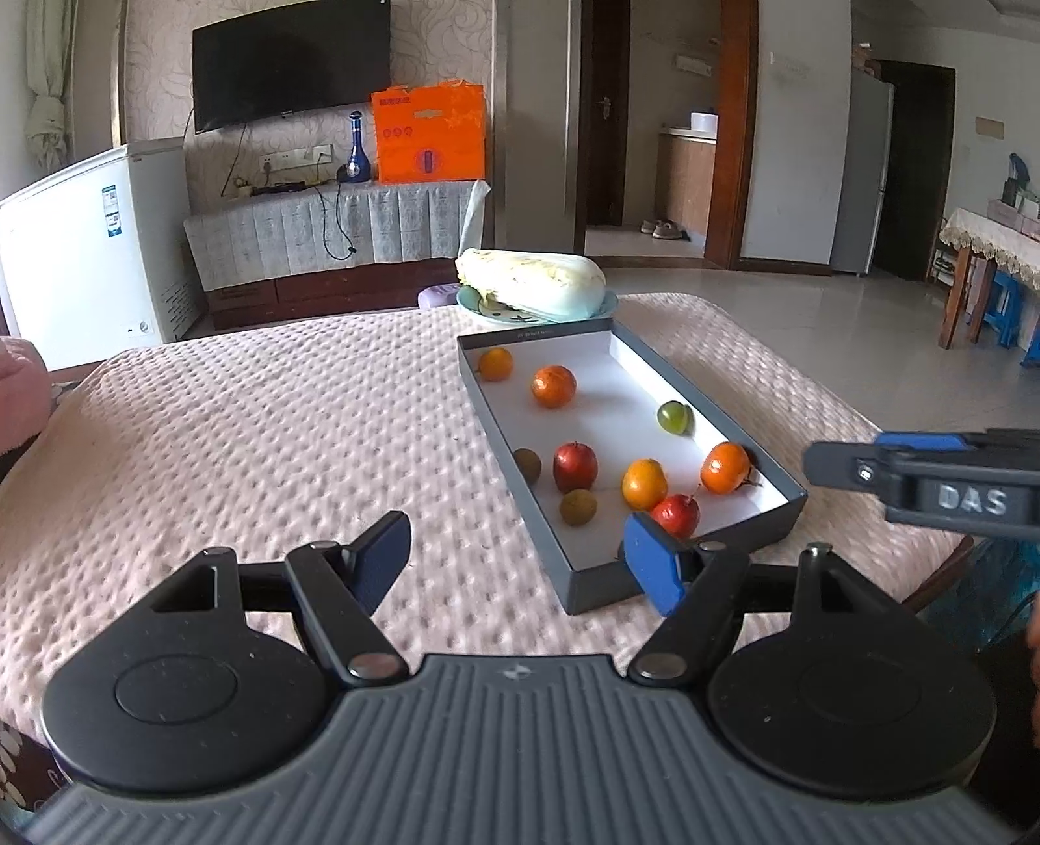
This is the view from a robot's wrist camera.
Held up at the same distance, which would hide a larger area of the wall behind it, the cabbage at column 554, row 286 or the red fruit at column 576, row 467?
The cabbage.
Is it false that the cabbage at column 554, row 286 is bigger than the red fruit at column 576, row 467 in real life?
No.
